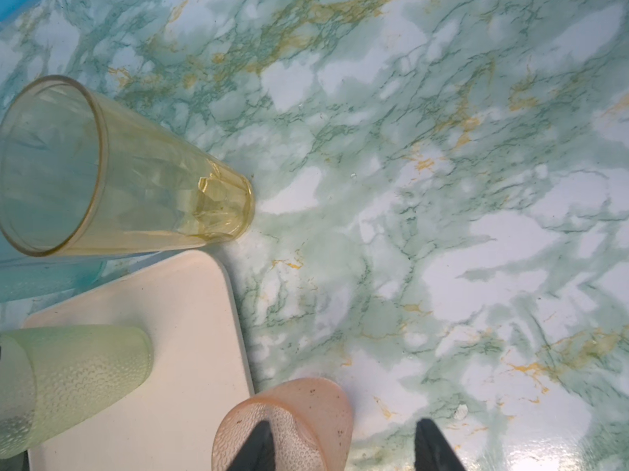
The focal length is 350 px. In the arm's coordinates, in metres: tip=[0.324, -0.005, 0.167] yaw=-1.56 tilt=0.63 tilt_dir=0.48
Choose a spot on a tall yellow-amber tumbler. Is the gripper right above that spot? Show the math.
Tall yellow-amber tumbler: pixel (101, 184)
Where the gripper would land: (409, 337)
Offset right in the image ≈ -0.120 m
Offset up in the image ≈ 0.079 m
Image right, in the arm's axes = (cos(yaw), sin(yaw)) = (cos(-1.56), sin(-1.56)) = (0.011, -1.000)
Image up, in the arm's axes = (-sin(yaw), cos(yaw)) = (1.000, 0.011)
Move = offset right × image right + offset up × image up = -0.120 × (0.011, -1.000) + 0.079 × (1.000, 0.011) = (0.078, 0.121) m
New position = tip + move = (0.324, -0.005) + (0.078, 0.121) = (0.402, 0.116) m
Length of the move = √(0.078² + 0.121²) = 0.144 m
Lined up (within 0.02 m)? 0.144 ≥ 0.02, so no
